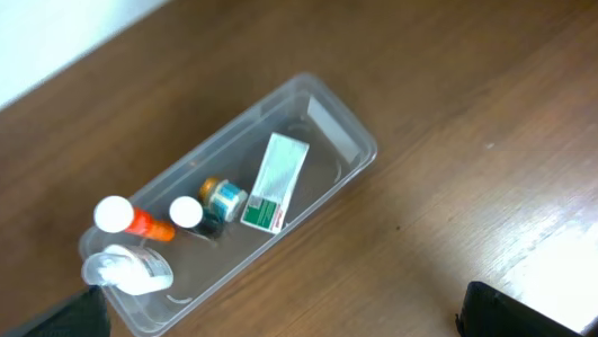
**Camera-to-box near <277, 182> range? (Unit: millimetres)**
459

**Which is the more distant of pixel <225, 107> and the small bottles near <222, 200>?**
pixel <225, 107>

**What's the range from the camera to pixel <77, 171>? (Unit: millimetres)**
493

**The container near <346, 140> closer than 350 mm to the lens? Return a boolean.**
False

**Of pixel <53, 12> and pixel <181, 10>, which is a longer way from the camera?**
pixel <181, 10>

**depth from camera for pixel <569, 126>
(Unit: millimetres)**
529

